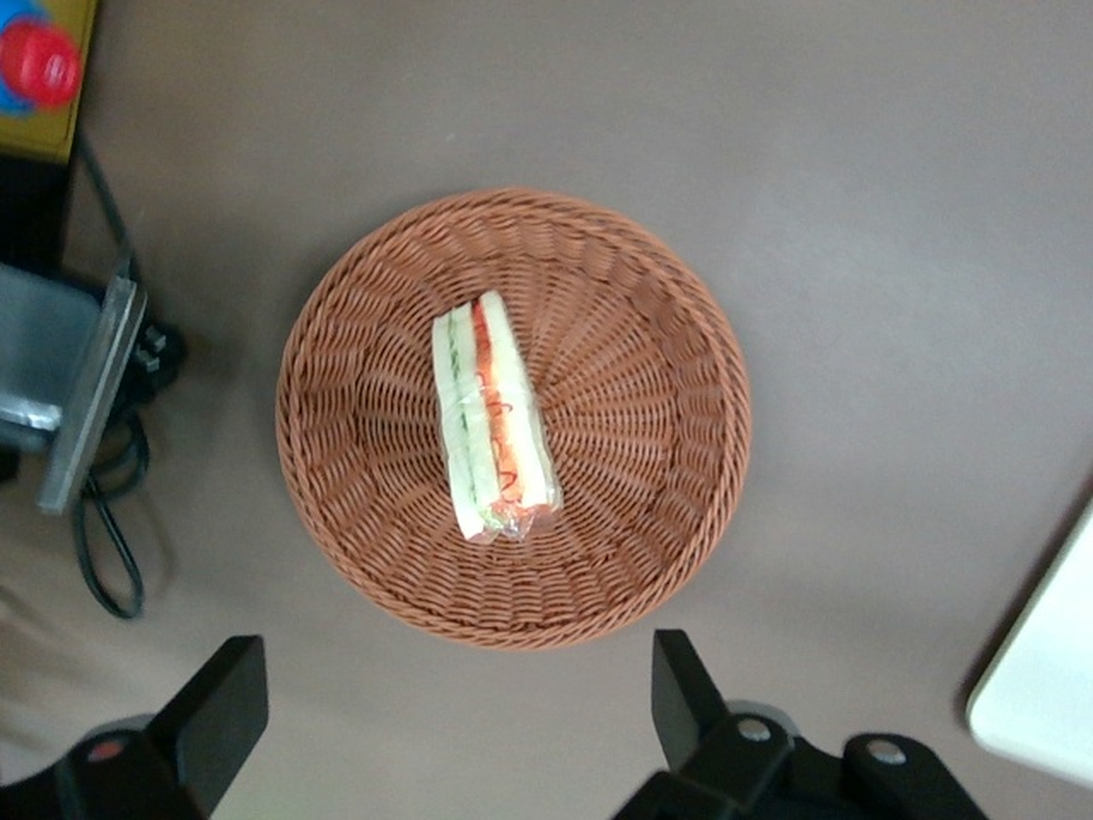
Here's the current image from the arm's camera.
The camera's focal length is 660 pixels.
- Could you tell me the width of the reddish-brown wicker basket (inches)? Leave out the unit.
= 11.4
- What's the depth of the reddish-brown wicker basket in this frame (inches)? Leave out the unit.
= 17.0
